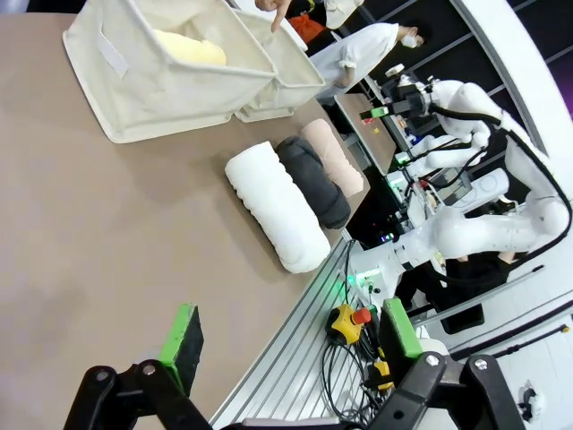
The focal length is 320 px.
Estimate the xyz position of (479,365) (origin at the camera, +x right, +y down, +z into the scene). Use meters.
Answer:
(0.064, 0.048, 0.086)

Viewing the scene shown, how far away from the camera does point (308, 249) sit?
1.591ft

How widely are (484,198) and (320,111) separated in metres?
3.770

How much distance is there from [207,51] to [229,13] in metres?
0.108

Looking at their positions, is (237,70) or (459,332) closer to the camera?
(237,70)

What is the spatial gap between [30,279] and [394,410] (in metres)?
0.293

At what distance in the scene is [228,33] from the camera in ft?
1.733

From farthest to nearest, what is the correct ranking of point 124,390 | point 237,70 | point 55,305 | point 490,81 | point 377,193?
point 490,81 > point 377,193 > point 237,70 > point 55,305 > point 124,390

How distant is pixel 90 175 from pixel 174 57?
15.7 centimetres

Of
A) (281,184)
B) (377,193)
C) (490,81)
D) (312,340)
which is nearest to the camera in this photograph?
(281,184)

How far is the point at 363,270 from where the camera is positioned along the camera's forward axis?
1.022 m

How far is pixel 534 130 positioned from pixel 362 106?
109.81 inches

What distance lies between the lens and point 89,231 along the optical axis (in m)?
0.289

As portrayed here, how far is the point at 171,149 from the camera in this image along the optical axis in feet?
1.433

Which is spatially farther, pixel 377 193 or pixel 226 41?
pixel 377 193

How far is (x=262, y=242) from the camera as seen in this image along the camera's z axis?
0.511 m

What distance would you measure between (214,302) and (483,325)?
2951mm

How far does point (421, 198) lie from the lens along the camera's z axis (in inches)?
101.32

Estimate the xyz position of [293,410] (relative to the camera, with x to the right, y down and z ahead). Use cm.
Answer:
(1.5, 38.0, 57.2)

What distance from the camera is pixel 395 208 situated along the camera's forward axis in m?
2.093

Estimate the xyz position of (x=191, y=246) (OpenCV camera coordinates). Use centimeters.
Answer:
(-11.8, 3.3, 39.2)

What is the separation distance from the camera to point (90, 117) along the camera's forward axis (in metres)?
0.341

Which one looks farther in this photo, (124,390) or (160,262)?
(160,262)
